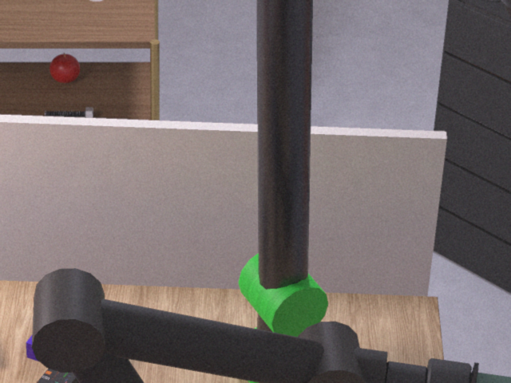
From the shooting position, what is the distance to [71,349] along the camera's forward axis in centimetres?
203.3

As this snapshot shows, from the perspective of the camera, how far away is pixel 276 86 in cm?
214.7

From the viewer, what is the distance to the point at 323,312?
239.4 cm

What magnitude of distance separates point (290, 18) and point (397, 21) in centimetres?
290.8

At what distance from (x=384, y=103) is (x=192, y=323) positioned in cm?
256.3

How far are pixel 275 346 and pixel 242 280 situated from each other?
0.867ft

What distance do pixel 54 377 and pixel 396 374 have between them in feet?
1.65

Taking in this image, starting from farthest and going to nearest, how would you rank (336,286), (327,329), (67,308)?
(336,286) → (327,329) → (67,308)

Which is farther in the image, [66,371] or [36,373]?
[36,373]

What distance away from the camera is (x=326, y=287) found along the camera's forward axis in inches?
112.55

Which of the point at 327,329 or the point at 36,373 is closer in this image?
the point at 327,329

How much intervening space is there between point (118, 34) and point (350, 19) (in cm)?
158.6

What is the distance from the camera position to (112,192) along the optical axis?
2.75 m

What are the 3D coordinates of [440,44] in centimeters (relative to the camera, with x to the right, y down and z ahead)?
(52.5, -41.8, 486.2)

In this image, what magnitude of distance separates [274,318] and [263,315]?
0.088ft

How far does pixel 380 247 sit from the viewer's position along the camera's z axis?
280.5 centimetres

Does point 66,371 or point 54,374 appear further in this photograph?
point 54,374

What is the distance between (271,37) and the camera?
6.911ft

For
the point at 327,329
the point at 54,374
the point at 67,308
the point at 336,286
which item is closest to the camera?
the point at 67,308

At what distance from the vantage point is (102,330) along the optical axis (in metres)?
2.04

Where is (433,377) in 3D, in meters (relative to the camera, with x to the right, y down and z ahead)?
(0.227, 0.239, 2.191)

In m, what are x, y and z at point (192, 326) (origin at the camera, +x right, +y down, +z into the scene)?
(-0.078, 0.167, 2.112)

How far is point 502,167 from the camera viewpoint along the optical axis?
382.3 cm
